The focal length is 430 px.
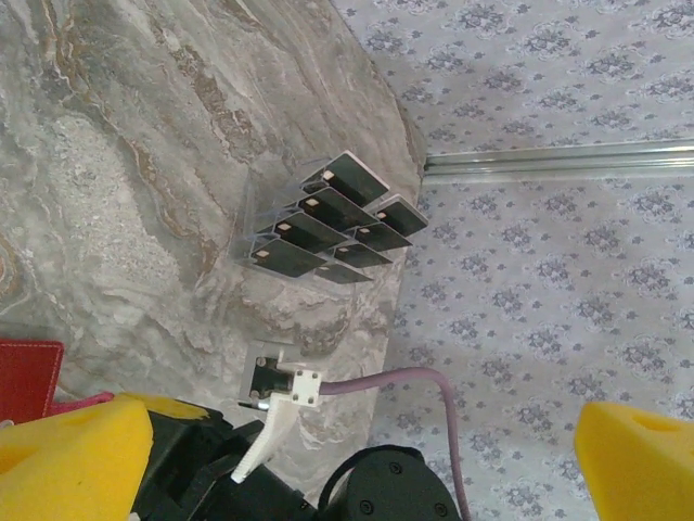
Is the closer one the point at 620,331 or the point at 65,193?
the point at 65,193

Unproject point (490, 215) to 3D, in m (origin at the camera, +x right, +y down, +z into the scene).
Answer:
(0.251, -0.083, 0.770)

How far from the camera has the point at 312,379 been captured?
24.3cm

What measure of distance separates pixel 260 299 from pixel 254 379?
0.706 ft

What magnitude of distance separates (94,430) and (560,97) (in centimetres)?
67.6

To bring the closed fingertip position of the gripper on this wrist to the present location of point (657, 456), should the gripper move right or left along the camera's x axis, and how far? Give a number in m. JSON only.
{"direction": "right", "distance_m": 0.049}

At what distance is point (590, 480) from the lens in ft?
0.288

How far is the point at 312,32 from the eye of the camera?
0.492 meters

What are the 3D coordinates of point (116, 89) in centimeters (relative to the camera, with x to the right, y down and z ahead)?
(-17.5, -12.7, 31.2)

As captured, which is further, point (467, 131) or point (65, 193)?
point (467, 131)

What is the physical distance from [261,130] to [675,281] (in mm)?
592

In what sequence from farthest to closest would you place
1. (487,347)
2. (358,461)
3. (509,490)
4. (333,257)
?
(487,347)
(509,490)
(333,257)
(358,461)

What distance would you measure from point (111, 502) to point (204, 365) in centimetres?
33.2

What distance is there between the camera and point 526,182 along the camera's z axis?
2.472ft

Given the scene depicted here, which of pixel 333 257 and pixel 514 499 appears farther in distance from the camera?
pixel 514 499

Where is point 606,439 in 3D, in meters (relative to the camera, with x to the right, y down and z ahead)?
(0.050, 0.035, 0.082)

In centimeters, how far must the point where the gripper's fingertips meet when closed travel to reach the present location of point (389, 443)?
69.1

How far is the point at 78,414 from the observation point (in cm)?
8.0

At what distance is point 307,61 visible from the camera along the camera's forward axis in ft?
1.601

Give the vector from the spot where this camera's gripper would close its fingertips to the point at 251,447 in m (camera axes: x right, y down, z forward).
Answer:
(-0.059, 0.071, 0.148)

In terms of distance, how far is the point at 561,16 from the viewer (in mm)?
473

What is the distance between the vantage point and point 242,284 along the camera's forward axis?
0.430m

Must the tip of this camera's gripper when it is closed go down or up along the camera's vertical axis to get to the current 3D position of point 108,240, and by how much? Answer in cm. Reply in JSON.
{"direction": "up", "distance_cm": 5.1}

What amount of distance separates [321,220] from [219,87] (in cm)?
15.6

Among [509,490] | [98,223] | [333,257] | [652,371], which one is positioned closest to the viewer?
[98,223]

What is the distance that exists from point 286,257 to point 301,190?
7.5 cm

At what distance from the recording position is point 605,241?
656 mm
